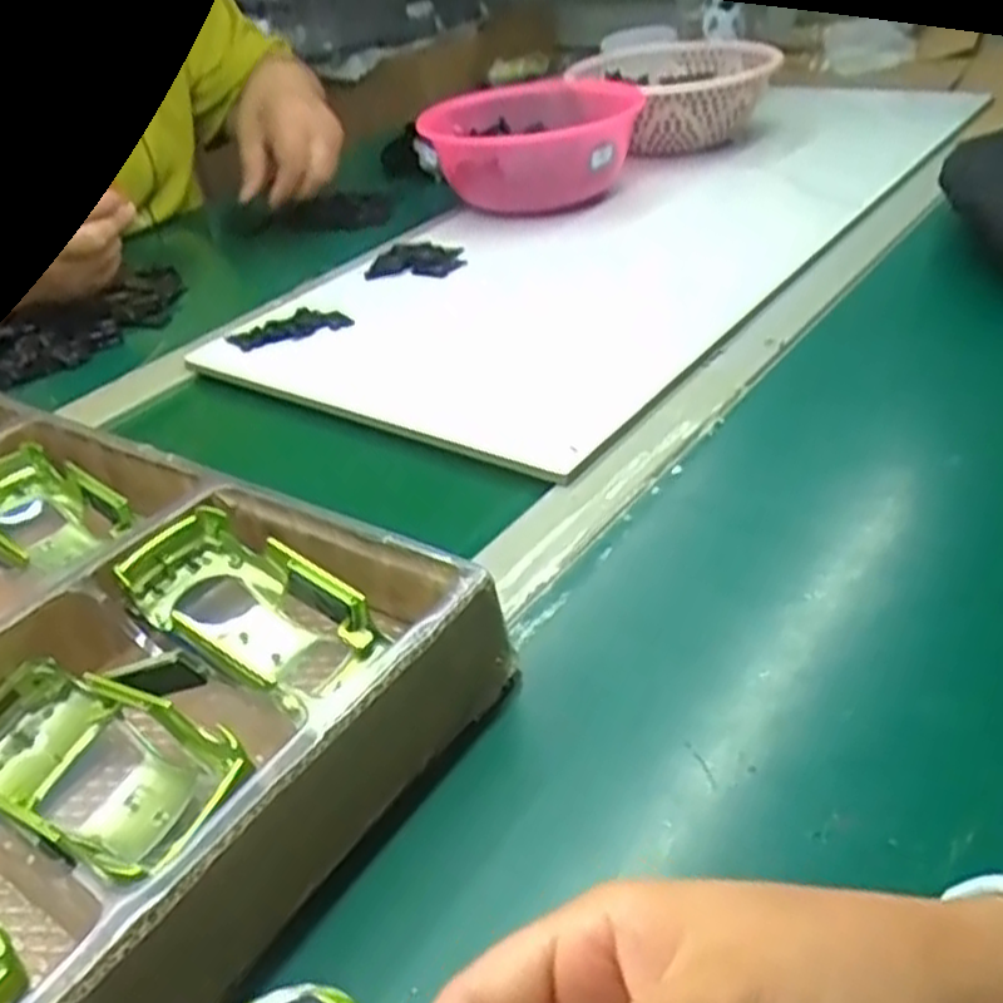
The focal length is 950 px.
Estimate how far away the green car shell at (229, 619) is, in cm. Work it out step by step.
Edges: (144, 542), (350, 673)
True size ≈ 10.0 cm
Size in pixels = √((350 - 144)² + (673 - 542)²) = 244 px
Depth = focal length · true size / size in pixels = 950 · 10.0 / 244 = 38.9 cm
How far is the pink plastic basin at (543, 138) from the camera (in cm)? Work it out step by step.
Edges: (417, 140), (646, 100)
True size ≈ 20.6 cm
Size in pixels = √((646 - 417)² + (140 - 100)²) = 232 px
Depth = focal length · true size / size in pixels = 950 · 20.6 / 232 = 84.4 cm
